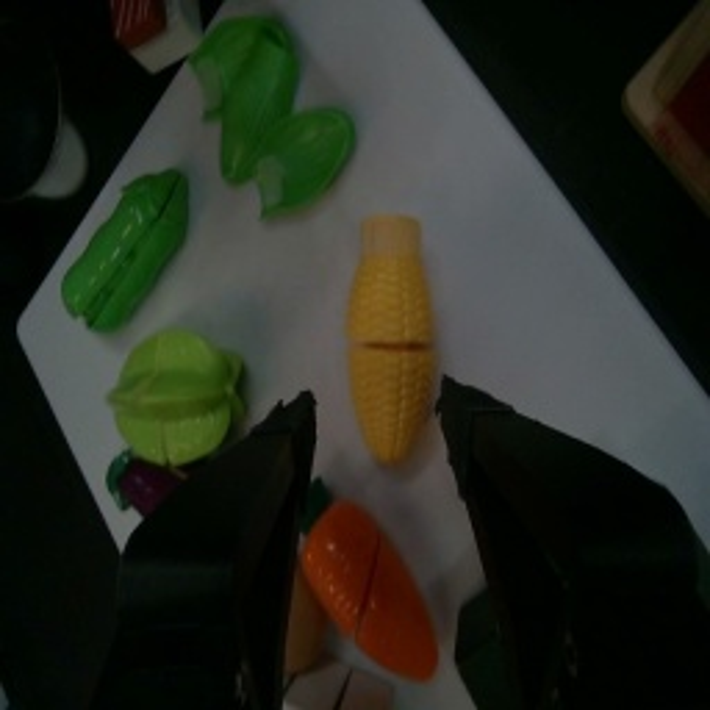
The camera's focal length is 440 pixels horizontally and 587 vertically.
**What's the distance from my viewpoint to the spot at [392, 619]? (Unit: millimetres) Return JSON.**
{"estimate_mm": 185}

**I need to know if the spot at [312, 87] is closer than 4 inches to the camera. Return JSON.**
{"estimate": false}

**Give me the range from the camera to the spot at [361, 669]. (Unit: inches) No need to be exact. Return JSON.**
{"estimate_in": 8}

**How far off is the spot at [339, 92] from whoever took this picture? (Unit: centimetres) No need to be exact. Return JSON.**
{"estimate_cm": 22}

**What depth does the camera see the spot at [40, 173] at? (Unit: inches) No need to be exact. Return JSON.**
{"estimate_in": 10}

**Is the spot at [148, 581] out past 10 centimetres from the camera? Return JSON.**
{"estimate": false}

